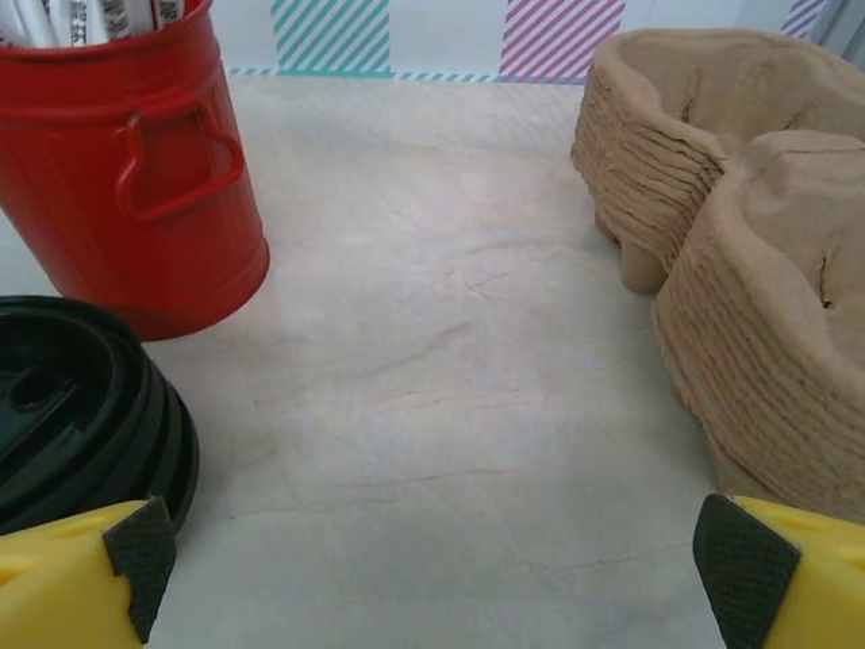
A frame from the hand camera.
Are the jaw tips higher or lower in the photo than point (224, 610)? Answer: higher
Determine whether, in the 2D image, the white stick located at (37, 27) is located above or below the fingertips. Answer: above
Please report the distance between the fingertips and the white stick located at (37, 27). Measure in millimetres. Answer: 215 millimetres
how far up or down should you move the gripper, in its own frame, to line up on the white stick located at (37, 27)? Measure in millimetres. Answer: up: 85 millimetres
